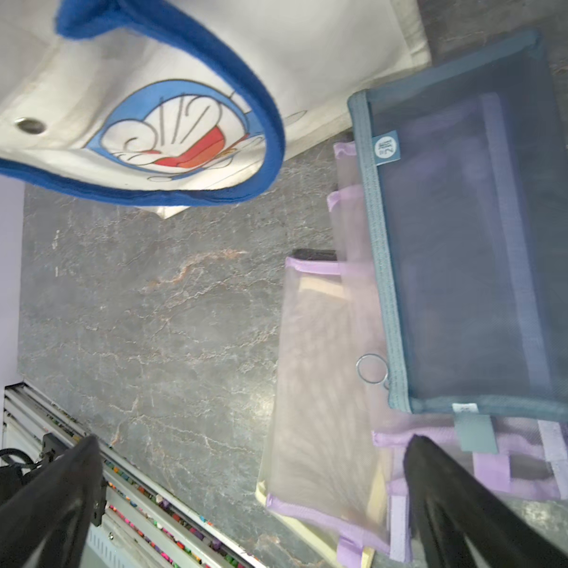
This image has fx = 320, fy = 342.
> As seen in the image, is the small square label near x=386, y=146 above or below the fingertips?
above
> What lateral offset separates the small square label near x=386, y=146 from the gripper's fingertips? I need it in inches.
right by 4.0 in
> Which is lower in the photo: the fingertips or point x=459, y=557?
point x=459, y=557
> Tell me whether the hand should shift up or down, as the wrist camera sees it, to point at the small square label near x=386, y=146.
up
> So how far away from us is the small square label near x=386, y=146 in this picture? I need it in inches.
9.5 in
